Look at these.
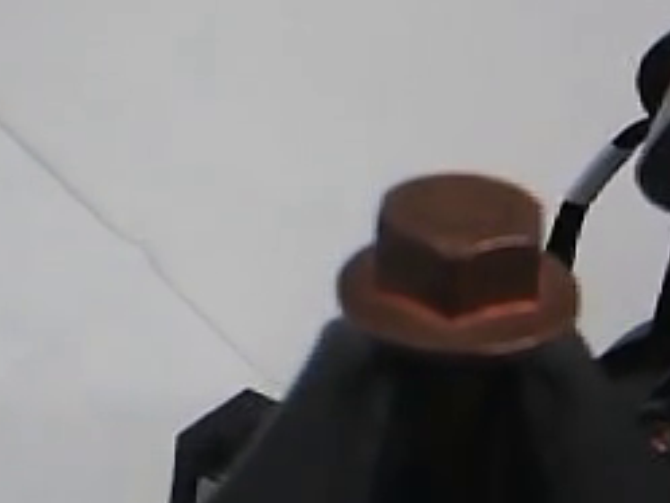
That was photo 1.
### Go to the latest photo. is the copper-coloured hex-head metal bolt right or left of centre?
right

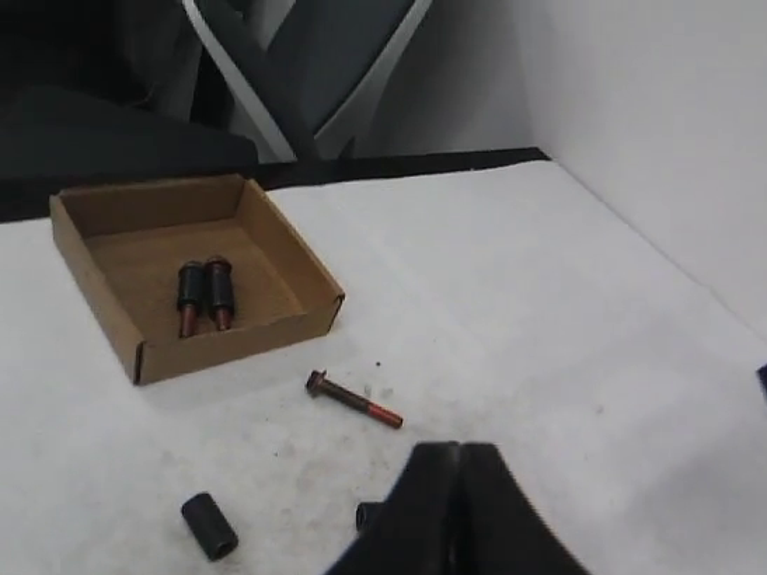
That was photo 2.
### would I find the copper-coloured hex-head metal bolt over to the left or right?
left

